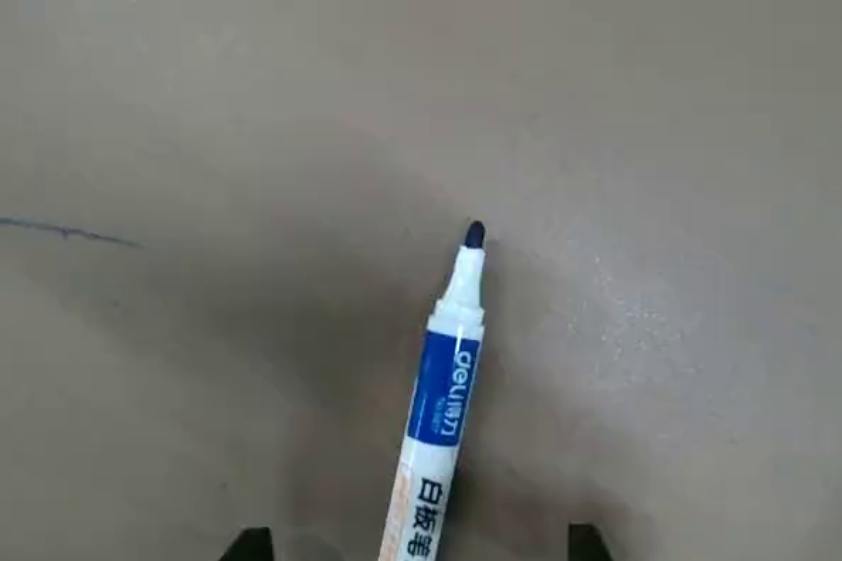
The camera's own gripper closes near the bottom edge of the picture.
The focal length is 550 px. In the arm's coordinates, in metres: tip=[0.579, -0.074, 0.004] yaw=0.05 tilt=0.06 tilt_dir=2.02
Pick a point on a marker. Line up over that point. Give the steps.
Marker: at (433, 454)
Spot straight below the gripper: (425, 534)
Gap right in the picture ≈ 0.004 m
Gap up in the picture ≈ 0.026 m
Picture right, in the arm's axes = (cos(yaw), sin(yaw)) = (cos(0.05), sin(0.05)) = (0.999, 0.050)
Picture up, in the arm's axes = (-sin(yaw), cos(yaw)) = (-0.050, 0.999)
Move = gap right × picture right + gap up × picture up = 0.004 × (0.999, 0.050) + 0.026 × (-0.050, 0.999) = (0.003, 0.026) m
Target = tip + move = (0.579, -0.074) + (0.003, 0.026) = (0.582, -0.048) m
Distance to move = √(0.003² + 0.026²) = 0.026 m
Lined up to begin with (within 0.02 m)? 0.026 ≥ 0.02, so no
